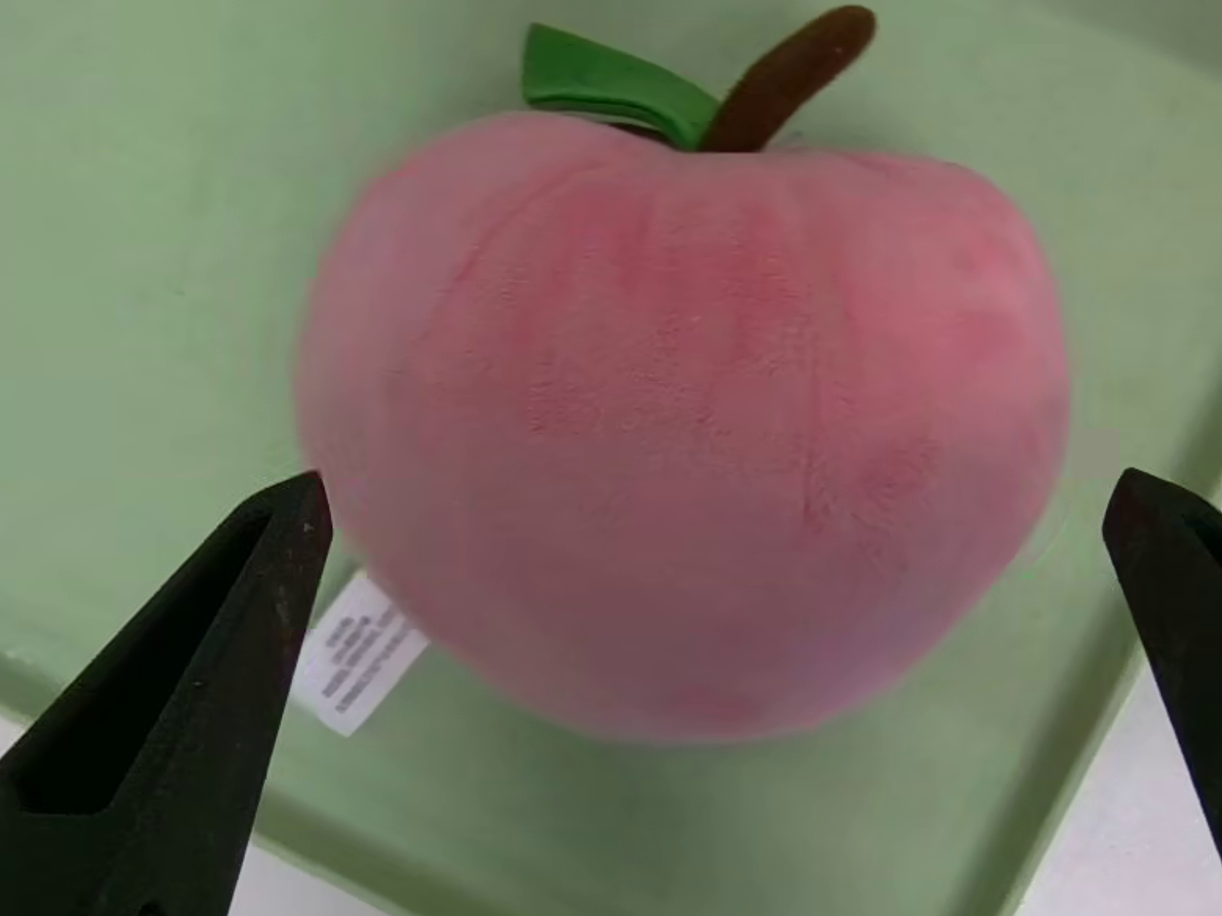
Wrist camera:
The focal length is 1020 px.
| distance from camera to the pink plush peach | 0.128 m |
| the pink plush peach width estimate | 0.111 m |
